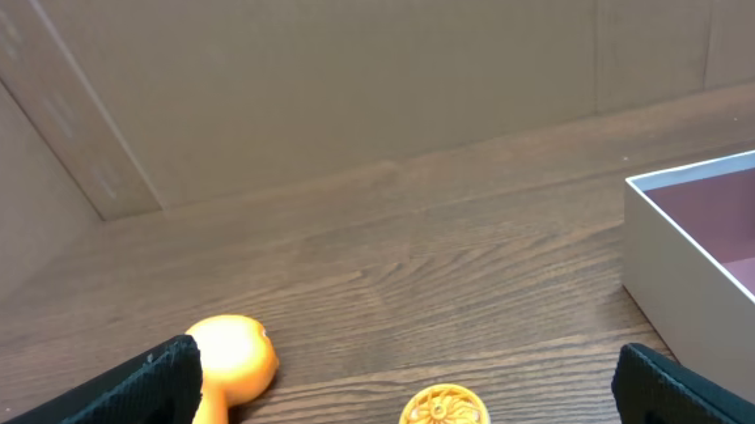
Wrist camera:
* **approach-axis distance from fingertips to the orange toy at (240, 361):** 135 mm.
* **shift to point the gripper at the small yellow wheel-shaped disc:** 19 mm right / 136 mm down.
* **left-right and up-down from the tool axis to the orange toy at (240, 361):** 113 mm left / 143 mm down.
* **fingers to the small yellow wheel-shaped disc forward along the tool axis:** 91 mm.
